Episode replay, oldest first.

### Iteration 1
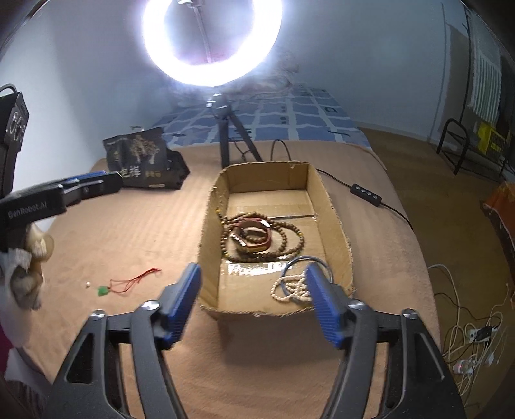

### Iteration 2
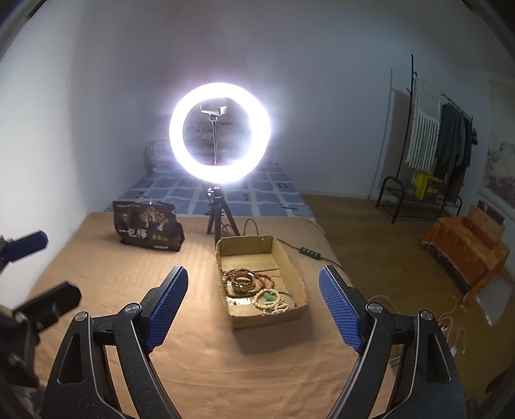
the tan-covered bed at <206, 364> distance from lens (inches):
11.3
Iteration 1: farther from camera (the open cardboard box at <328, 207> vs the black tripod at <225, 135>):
black tripod
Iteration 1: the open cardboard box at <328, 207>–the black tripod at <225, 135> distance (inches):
9.1
